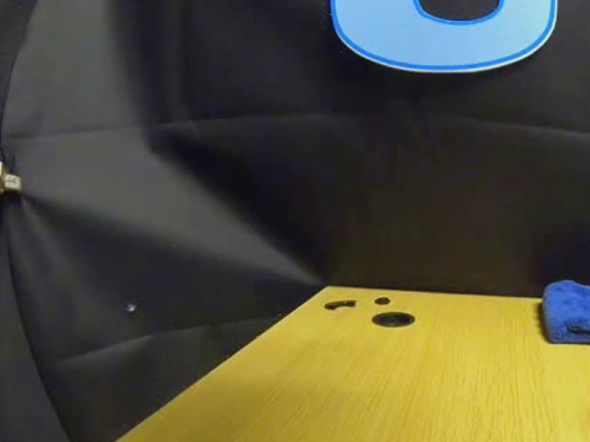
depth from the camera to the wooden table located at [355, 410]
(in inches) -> ~12.4 in.
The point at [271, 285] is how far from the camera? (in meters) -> ~0.706 m.
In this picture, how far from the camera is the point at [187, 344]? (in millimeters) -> ~710 mm.
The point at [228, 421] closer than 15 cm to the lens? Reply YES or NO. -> NO.
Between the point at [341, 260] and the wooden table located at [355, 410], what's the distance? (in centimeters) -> ~36.5 cm.
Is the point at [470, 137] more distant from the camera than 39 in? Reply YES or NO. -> NO.
